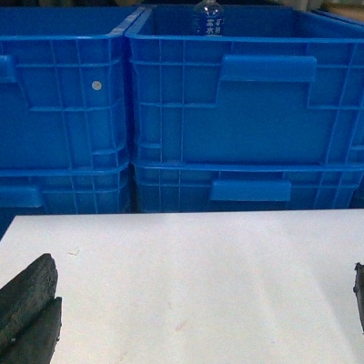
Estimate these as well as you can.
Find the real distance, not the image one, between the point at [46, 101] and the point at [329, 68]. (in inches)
12.7 inches

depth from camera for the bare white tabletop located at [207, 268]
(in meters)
0.393 meters

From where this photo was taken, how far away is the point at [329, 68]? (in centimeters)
42.1 centimeters

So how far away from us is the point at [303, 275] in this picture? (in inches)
15.2 inches

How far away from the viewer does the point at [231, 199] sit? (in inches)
19.2 inches

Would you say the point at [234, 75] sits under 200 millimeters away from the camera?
Nope

